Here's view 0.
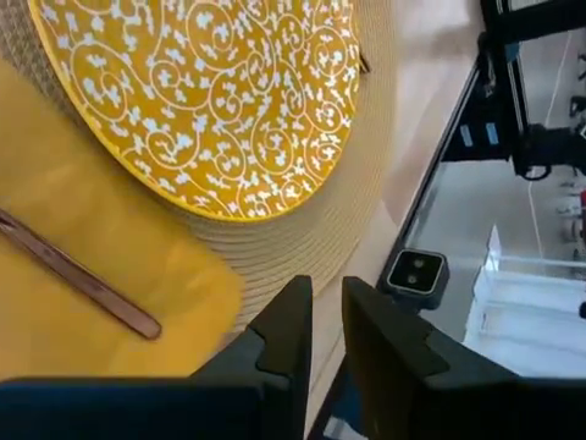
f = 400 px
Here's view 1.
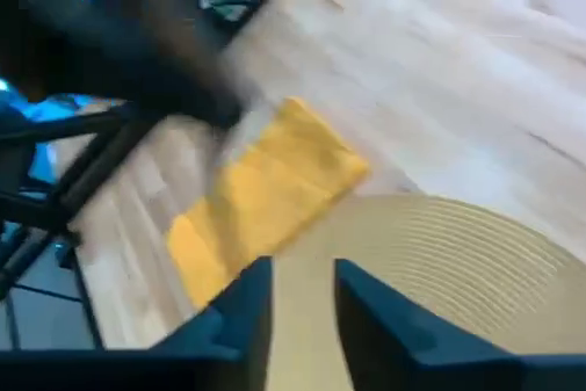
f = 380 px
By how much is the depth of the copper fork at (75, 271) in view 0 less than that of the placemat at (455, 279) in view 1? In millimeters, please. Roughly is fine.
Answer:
129
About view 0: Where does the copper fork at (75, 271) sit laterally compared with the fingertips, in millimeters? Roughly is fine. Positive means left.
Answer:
+100
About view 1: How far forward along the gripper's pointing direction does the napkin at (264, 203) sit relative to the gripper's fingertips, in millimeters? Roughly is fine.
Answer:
280
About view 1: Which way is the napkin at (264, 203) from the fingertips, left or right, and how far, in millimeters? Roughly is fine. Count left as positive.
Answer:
+17
